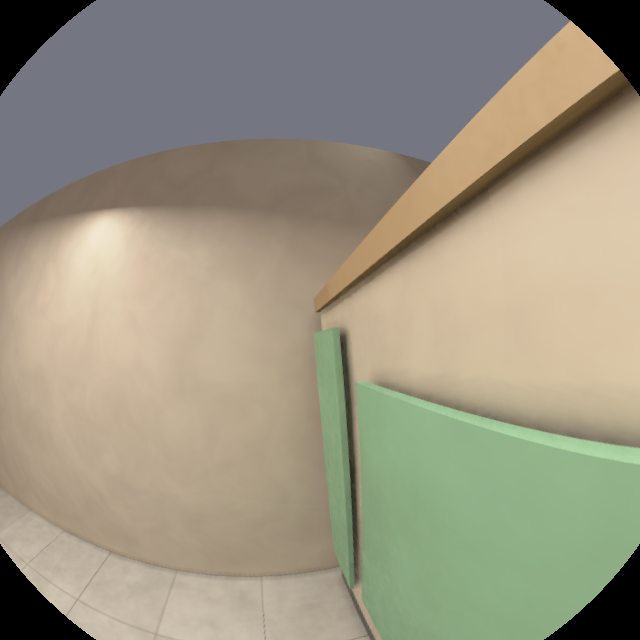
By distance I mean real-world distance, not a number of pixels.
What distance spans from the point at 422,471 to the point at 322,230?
3.710 feet

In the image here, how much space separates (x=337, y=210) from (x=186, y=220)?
0.81m

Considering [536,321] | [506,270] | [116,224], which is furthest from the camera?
[116,224]

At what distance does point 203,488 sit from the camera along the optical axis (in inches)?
34.45

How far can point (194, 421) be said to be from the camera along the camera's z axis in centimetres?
92.1

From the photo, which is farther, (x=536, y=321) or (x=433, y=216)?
(x=433, y=216)

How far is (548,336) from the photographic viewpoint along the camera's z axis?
124 millimetres

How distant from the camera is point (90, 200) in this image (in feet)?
2.90

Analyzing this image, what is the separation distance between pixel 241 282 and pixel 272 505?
114.0 cm

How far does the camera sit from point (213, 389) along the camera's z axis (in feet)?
3.15

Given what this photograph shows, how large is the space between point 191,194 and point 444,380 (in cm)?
139.1

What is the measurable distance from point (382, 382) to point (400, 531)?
29.0 centimetres

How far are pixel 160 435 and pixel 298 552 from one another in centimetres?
104.3

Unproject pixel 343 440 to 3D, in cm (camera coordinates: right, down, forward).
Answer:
(6.8, 34.7, 61.5)

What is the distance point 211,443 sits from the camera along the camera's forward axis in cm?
92.3

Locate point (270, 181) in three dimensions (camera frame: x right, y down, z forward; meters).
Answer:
(-0.274, -0.768, 1.131)

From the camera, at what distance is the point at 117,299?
898mm

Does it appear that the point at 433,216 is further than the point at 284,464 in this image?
No

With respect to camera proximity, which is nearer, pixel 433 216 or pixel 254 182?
pixel 433 216

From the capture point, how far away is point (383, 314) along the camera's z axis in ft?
1.40

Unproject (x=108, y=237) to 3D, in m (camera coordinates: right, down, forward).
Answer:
(-1.218, -0.475, 0.908)

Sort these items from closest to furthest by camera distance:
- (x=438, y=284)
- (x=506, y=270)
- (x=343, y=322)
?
(x=506, y=270) → (x=438, y=284) → (x=343, y=322)

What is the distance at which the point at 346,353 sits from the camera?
662 mm
